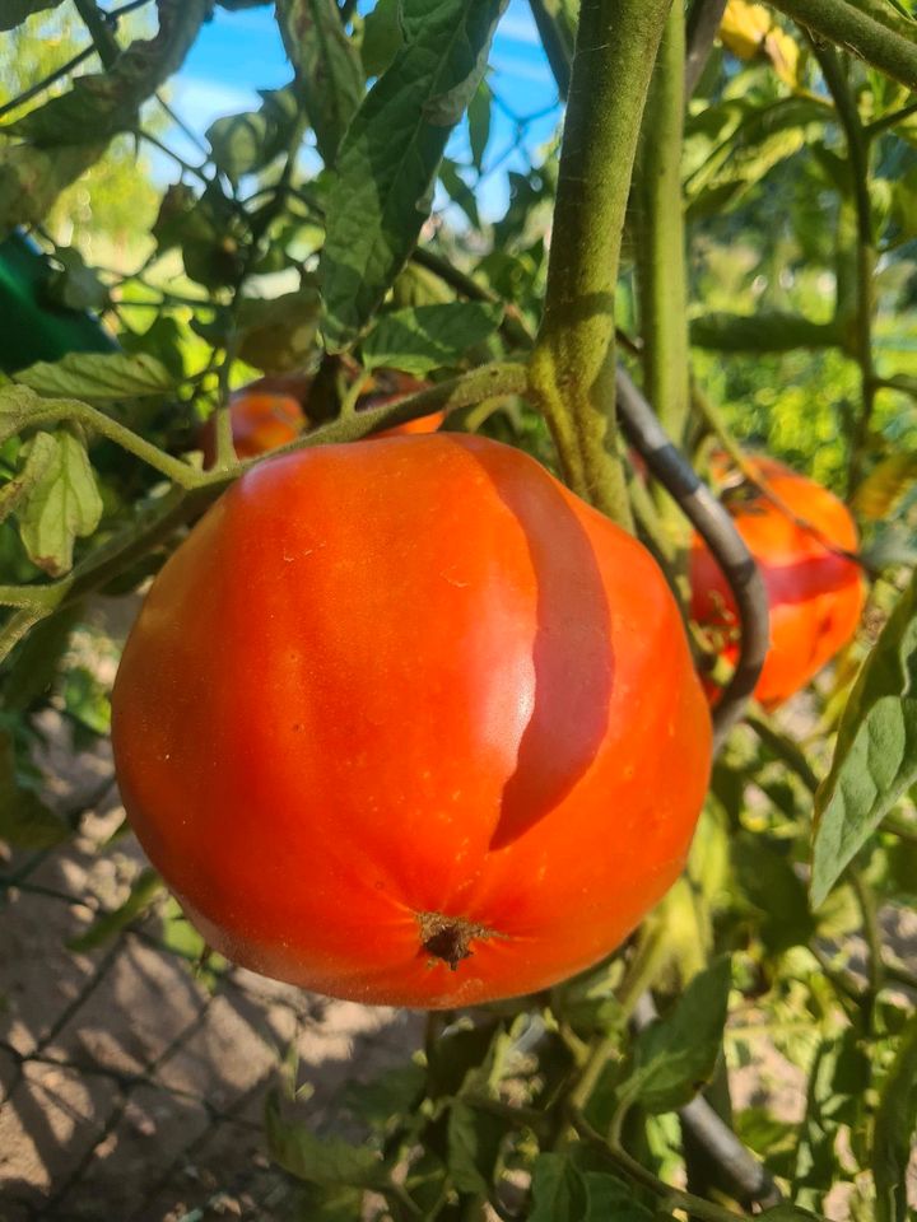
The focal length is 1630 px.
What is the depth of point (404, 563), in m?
0.281
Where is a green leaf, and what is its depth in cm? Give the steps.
Position in the image: (98, 376)
Endpoints: (15, 376), (171, 376)
Apparent size = 171 - 15 = 156 px
Actual size ≈ 3.2 cm
Distance = focal length · actual size / apparent size = 1630 · 3.2 / 156 = 33.4 cm
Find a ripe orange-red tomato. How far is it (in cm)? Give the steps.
Position in the image: (409, 724)
Endpoints: (139, 623), (689, 826)
Apparent size = √((689 - 139)² + (826 - 623)²) = 586 px
Actual size ≈ 10.1 cm
Distance = focal length · actual size / apparent size = 1630 · 10.1 / 586 = 28.1 cm
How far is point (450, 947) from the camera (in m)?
0.281
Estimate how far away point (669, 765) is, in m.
0.296
